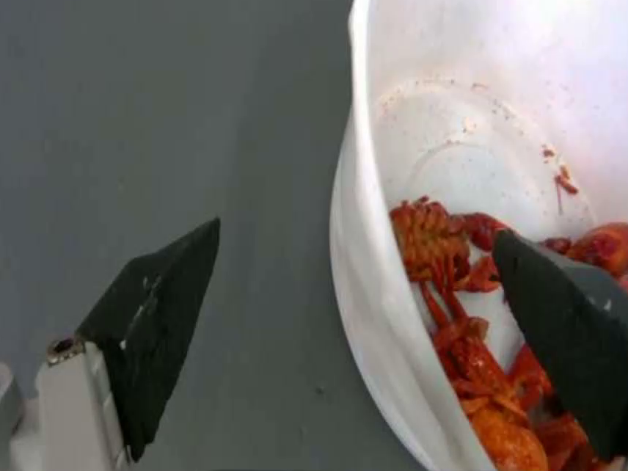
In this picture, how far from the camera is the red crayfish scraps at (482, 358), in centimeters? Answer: Maybe 16.4 centimeters.
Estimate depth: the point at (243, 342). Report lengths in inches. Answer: The depth is 6.4 inches.
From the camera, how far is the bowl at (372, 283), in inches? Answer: 3.7 inches.
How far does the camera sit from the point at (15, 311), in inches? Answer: The camera is 5.7 inches from the point at (15, 311).
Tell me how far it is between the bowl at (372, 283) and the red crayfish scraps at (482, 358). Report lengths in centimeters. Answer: They're about 10.1 centimeters apart.
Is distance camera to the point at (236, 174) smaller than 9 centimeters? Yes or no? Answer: No.
